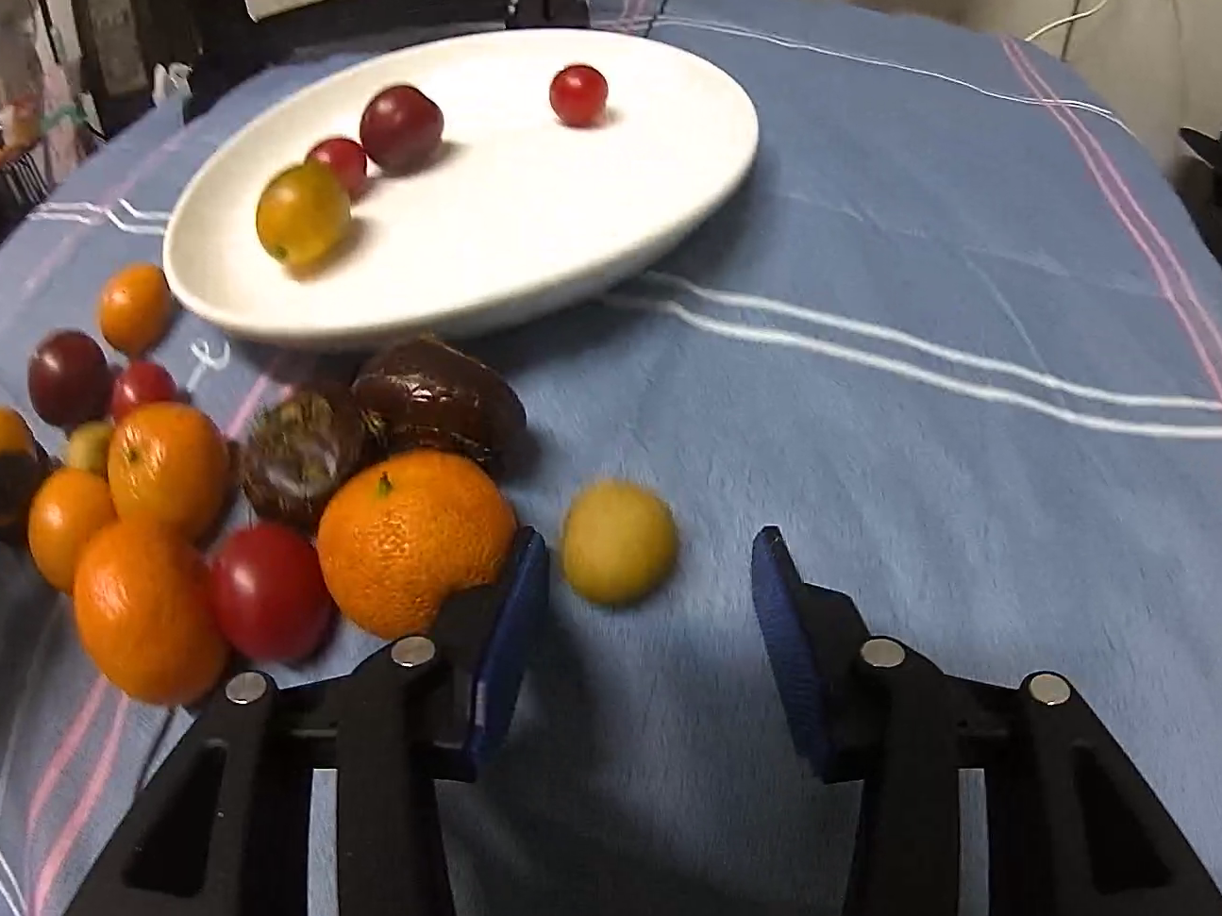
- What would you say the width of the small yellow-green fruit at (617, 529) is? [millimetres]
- 24 mm
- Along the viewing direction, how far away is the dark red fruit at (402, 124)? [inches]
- 8.4 in
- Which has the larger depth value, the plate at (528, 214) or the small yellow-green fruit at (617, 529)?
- the plate
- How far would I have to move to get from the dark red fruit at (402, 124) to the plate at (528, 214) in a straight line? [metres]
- 0.076 m
